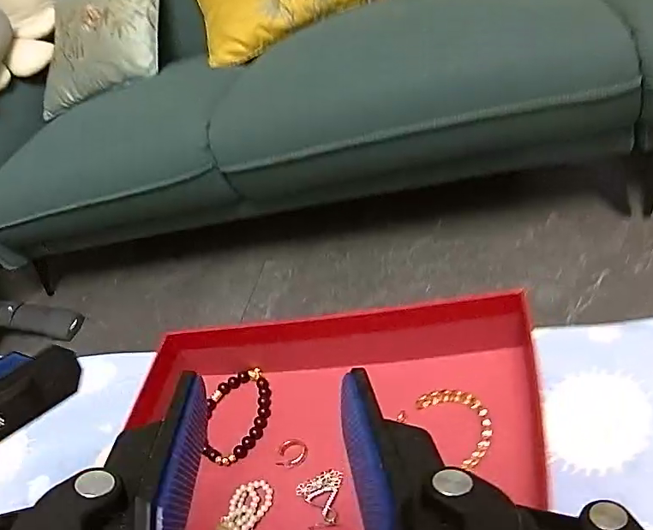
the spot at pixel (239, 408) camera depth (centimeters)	34.2
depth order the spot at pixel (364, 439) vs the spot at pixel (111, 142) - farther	spot at pixel (111, 142)
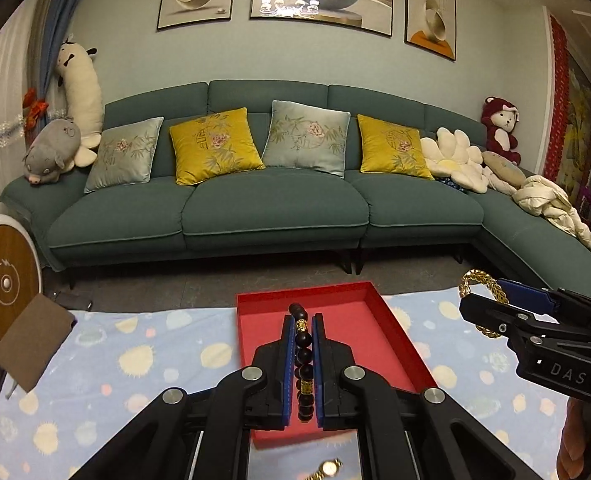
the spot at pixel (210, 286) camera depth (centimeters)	106.7
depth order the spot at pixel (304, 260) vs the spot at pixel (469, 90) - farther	spot at pixel (469, 90)
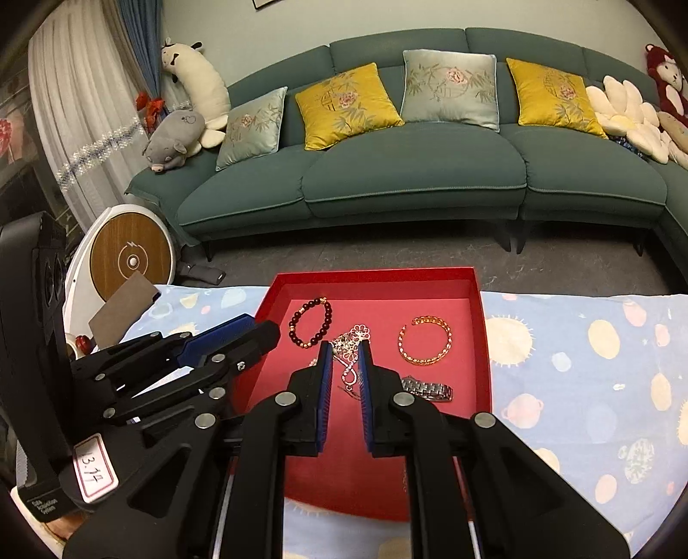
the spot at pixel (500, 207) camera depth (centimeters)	68.0
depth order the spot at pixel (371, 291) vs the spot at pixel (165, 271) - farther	spot at pixel (165, 271)
